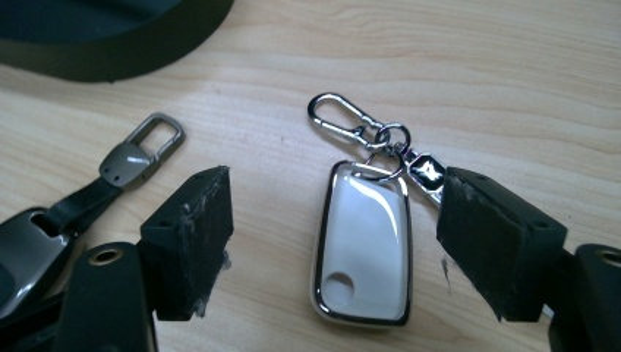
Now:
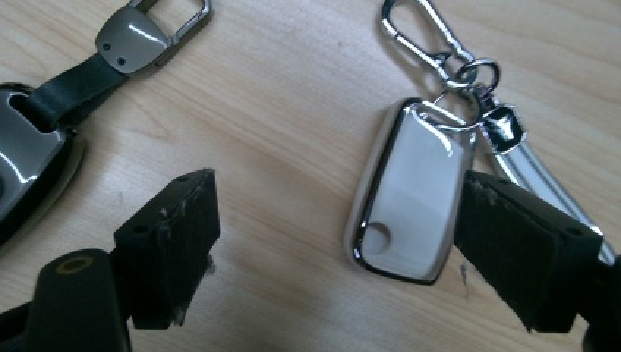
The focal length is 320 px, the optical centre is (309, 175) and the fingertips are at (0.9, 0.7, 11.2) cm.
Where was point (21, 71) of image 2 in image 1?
[43, 201]
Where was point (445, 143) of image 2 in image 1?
[381, 192]
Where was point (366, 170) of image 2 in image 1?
[320, 229]
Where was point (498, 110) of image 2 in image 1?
[419, 159]
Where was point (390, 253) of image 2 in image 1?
[356, 300]
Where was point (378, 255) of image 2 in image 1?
[345, 304]
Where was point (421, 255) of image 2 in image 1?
[386, 297]
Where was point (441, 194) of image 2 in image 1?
[390, 235]
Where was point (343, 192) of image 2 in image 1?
[305, 254]
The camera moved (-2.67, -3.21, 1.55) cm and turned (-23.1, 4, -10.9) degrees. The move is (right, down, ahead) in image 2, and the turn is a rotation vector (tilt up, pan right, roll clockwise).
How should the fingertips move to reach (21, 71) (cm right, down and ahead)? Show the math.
In image 1: (43, 201)
Lens distortion: small
Corrected for the turn = (43, 201) rotated by (23.1, -4, 10.9) degrees = (-11, 3)
Disparity in y = 3 - 71 = -68 px
Pixels from centre = 3 - 175 = -172 px
Depth = (focal length * move down - pixels from centre * move ahead) / disparity = (320 * (-3.21) - (-172) * 1.55) / (-68) = (-1027.2 - (-266.6)) / (-68) = -760.6 / (-68) = 11.2 cm
Right of the camera = (x - centre x) * depth / focal length = (21 - 309) * 11.2 / 320 = -10.1 cm
Down from the camera = (y - centre y) * depth / focal length = (71 - 175) * 11.2 / 320 = -3.6 cm
From the fingertips = (right, down, depth) - fingertips = (-10.1, -3.6, 11.2) - (0.9, 0.7, 11.2) = (-11.0, -4.3, 0.0) cm
Between the fingers? no
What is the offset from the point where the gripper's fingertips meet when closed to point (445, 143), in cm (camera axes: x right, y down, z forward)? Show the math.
In image 1: (381, 192)
Lens distortion: small
Corrected for the turn = (381, 192) rotated by (23.1, -4, 10.9) degrees = (369, 72)
Disparity in x = 369 - 445 = -76 px
Pixels from centre = 369 - 309 = 60 px
Depth = (focal length * move right - pixels from centre * move ahead) / disparity = (320 * (-2.67) - 60 * 1.55) / (-76) = (-854.4 - 93) / (-76) = -947.4 / (-76) = 12.5 cm
Right of the camera = (x - centre x) * depth / focal length = (445 - 309) * 12.5 / 320 = 5.3 cm
Down from the camera = (y - centre y) * depth / focal length = (143 - 175) * 12.5 / 320 = -1.2 cm
From the fingertips = (right, down, depth) - fingertips = (5.3, -1.2, 12.5) - (0.9, 0.7, 11.2) = (4.4, -1.9, 1.3) cm
Between the fingers? no
